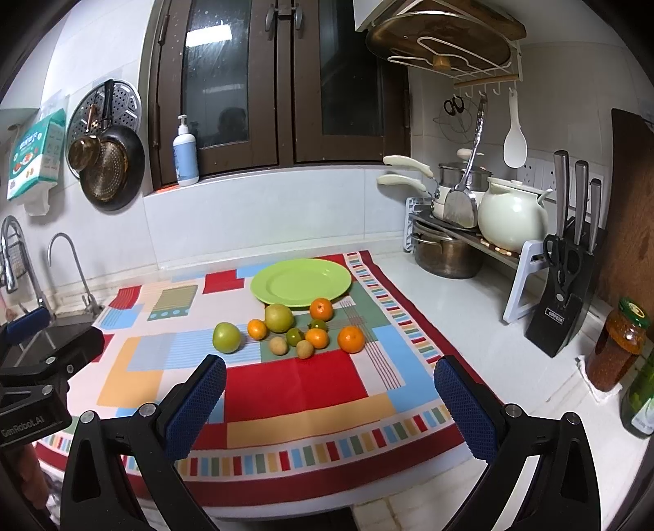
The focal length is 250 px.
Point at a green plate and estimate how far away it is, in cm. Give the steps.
Pixel: (301, 282)
Edge pixels: (251, 290), (351, 276)
Apparent size = sqrt((351 - 251)**2 + (290 - 276)**2) = 101 px
True size ~ 22.1 cm
Distance = focal length * true size / apparent size = 250 * 22.1 / 101 = 54.7 cm
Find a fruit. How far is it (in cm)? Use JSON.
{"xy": [351, 338], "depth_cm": 36.1}
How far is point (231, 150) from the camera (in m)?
0.57
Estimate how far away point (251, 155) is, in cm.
58.9
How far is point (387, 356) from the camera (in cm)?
36.2
